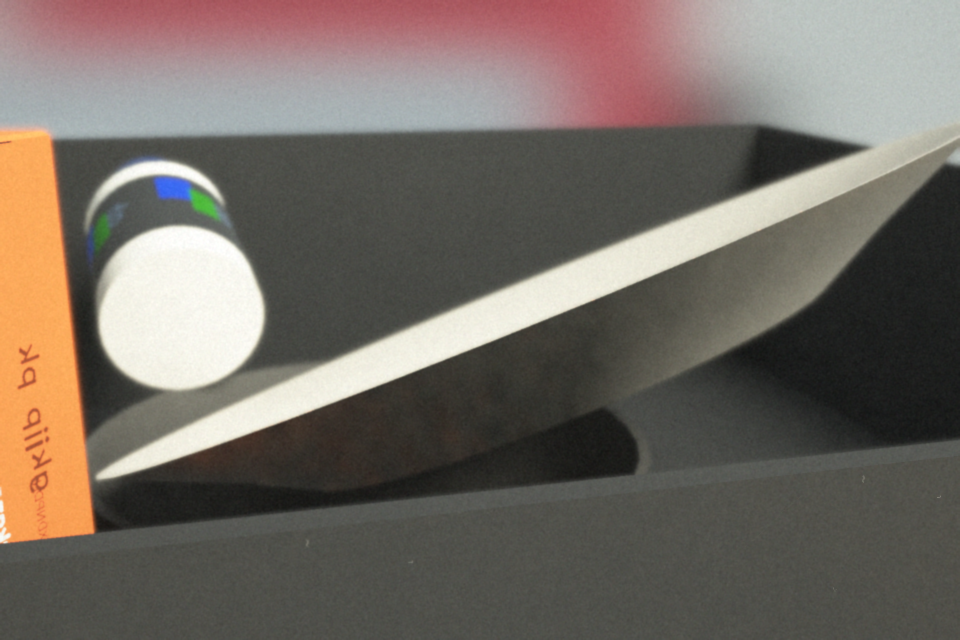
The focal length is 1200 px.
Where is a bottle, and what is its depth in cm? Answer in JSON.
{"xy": [170, 277], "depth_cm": 36.3}
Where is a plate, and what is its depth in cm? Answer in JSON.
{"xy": [559, 346], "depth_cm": 21.2}
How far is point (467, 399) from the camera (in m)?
0.222
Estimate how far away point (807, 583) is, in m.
0.160
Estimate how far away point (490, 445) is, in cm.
24.9
